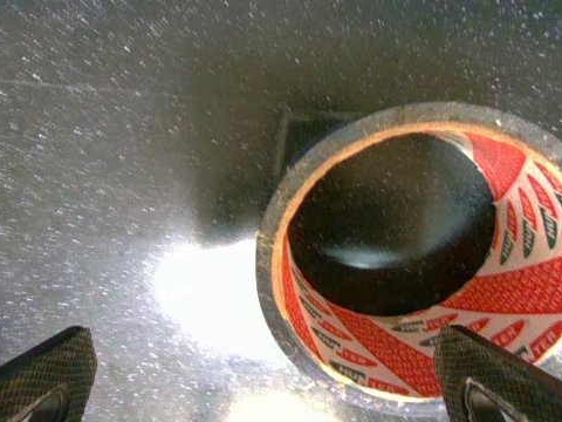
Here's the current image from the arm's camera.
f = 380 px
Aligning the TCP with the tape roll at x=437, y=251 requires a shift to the right.
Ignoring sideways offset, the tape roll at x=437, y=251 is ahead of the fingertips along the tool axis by 0.054 m.
